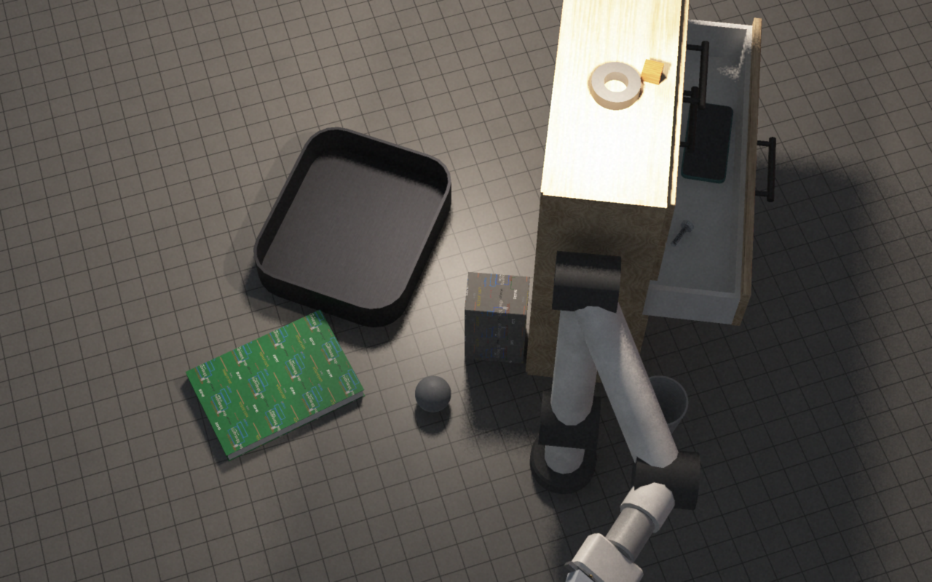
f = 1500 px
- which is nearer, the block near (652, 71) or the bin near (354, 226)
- The block.
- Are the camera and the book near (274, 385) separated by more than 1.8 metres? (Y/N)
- Y
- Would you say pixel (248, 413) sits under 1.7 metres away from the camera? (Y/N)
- N
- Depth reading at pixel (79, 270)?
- Close to 2.47 metres.
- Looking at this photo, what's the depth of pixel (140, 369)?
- Its depth is about 2.38 metres.
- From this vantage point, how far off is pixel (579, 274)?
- 1.92 metres or so.
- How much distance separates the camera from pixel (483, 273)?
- The depth is 2.27 metres.
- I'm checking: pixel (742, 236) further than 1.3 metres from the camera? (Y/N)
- Y
